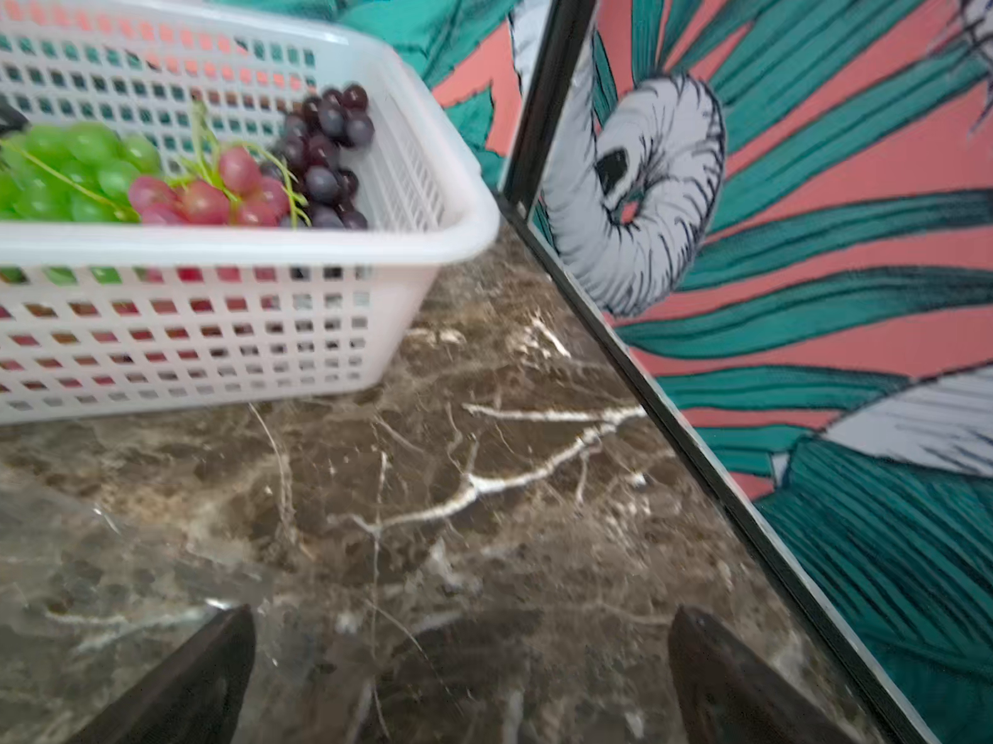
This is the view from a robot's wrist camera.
The white lattice basket seen at [436, 242] lies ahead of the gripper tips, along the gripper axis, by 8 centimetres.
The gripper is lined up with the white lattice basket seen at [436, 242] once it moves 1 centimetre to the left and 7 centimetres up.
